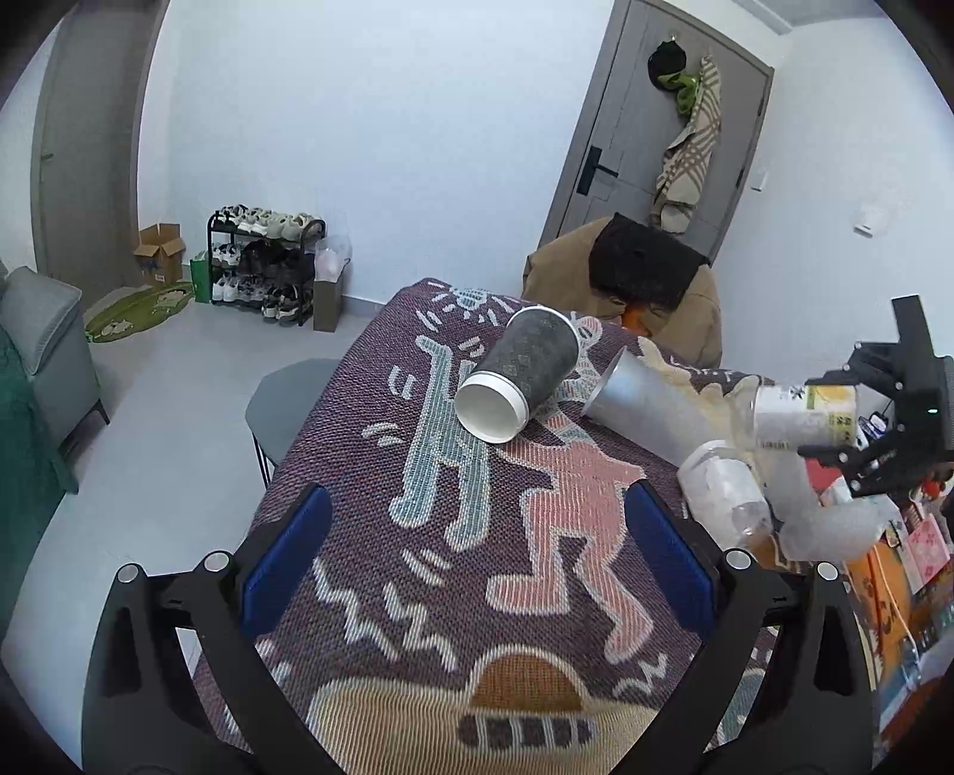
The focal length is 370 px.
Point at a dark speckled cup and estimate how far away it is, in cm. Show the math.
Position in the image: (538, 348)
Endpoints: (488, 352), (548, 397)
Size in the image = sqrt((548 - 488)^2 + (397 - 352)^2) = 75 px
Real size ≈ 6.6 cm
Depth = focal length * real size / size in the image = 370 * 6.6 / 75 = 32.6 cm
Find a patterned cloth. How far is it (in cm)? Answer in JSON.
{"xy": [478, 617], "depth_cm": 18.9}
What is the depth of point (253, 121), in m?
1.254
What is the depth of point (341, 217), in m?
1.586
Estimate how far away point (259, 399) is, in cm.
73.2
